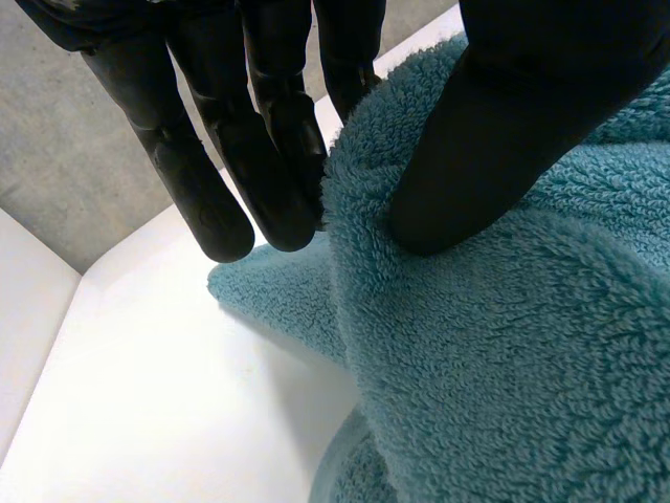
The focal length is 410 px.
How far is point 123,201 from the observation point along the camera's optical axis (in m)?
0.59

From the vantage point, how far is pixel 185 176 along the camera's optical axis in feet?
0.39

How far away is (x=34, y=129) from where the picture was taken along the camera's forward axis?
52.1 cm

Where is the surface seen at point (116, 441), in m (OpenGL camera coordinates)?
(-0.137, -0.117, -0.254)

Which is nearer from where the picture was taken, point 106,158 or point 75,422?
point 75,422

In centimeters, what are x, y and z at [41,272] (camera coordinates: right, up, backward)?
(-37.5, -2.3, -51.8)

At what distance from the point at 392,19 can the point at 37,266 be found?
1.968ft

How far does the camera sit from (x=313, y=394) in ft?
0.66

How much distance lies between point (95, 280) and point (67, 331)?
0.336ft

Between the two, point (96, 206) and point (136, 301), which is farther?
point (96, 206)

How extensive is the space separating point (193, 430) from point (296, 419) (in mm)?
71

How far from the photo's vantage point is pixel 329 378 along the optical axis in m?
0.20

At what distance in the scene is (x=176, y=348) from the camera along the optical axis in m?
0.30

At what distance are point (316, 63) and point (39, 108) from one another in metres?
0.37

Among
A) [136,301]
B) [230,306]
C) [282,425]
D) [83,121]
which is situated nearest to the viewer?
[282,425]

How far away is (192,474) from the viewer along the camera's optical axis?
0.663 ft

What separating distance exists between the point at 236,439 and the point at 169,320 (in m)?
0.17

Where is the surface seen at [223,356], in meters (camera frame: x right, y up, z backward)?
(-0.072, -0.065, -0.263)

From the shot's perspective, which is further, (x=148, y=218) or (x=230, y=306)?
(x=148, y=218)

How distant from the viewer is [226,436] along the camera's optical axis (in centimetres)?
20.9

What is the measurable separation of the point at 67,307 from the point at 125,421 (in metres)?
0.32

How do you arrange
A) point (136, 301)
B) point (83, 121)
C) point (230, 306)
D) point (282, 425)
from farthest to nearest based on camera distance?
point (83, 121)
point (136, 301)
point (230, 306)
point (282, 425)

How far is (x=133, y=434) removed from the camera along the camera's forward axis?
251 mm
